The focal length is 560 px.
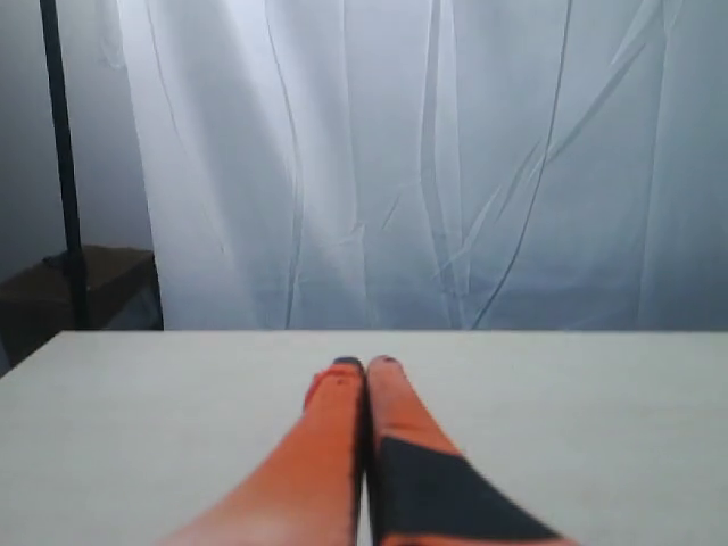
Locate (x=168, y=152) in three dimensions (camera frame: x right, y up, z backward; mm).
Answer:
(-273, 134, -794)

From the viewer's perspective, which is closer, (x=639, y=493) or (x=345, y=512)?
(x=345, y=512)

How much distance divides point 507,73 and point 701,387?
44.1 cm

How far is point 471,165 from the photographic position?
0.80 meters

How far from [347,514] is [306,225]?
2.524 feet

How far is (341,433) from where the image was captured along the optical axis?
0.278 feet

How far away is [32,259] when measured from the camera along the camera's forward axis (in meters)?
0.98

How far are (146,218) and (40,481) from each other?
17.11 inches

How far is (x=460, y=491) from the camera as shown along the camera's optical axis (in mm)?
71

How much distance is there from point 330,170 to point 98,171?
0.43 metres

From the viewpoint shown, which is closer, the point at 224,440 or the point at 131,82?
the point at 224,440

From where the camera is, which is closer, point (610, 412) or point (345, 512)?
point (345, 512)

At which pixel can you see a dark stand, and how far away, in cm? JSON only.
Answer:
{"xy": [63, 171], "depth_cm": 78.7}

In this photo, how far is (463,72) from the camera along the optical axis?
0.75 metres

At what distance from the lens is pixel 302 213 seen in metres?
0.82

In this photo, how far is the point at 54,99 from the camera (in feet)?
2.51

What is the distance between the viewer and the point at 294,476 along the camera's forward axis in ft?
0.24

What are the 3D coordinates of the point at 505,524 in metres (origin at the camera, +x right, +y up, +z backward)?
(0.016, -0.031, -0.064)
